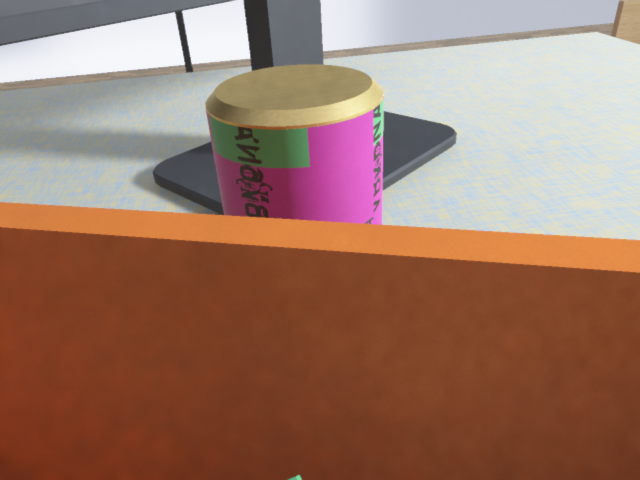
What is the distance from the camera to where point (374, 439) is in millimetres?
128

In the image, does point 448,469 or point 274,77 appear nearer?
point 448,469

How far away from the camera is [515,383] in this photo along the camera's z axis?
108 mm

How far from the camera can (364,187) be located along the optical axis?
188 mm

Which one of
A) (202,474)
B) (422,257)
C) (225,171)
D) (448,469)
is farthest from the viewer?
(225,171)

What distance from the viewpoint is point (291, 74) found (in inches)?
7.97

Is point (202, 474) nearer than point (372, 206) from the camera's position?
Yes

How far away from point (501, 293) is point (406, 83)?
1.802 feet

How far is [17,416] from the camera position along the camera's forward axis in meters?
0.156

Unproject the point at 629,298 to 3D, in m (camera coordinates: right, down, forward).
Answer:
(0.055, 0.010, 0.092)

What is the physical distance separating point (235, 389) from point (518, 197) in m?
0.289

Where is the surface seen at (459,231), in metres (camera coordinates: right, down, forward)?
(0.028, -0.002, 0.103)

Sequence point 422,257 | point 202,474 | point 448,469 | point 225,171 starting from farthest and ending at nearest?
point 225,171
point 202,474
point 448,469
point 422,257

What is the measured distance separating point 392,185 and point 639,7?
2707mm

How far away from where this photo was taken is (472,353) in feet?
0.349

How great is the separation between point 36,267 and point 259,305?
0.176 feet

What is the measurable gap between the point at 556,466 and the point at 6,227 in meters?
0.136

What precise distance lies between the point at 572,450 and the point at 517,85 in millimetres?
537

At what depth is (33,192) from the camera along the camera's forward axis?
40.9 cm

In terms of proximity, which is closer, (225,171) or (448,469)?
(448,469)

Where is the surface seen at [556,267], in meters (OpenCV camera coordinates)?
(0.042, 0.005, 0.092)

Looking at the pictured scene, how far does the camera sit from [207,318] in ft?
0.383

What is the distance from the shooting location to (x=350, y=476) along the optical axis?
138 millimetres
